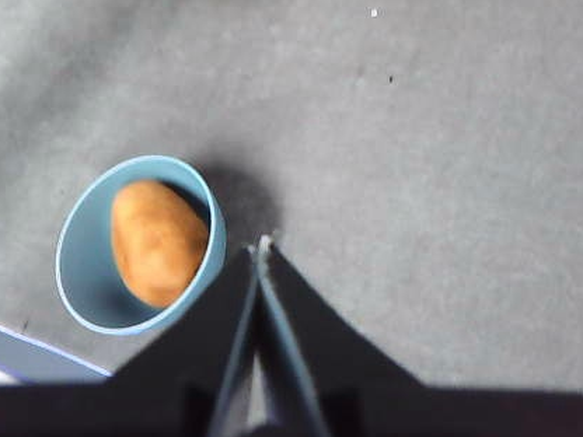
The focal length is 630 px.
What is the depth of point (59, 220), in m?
0.523
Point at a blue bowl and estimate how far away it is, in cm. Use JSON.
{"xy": [94, 294], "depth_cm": 43.0}
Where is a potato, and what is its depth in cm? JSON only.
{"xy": [160, 238], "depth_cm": 40.1}
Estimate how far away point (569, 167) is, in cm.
38.0
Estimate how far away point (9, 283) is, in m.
0.513
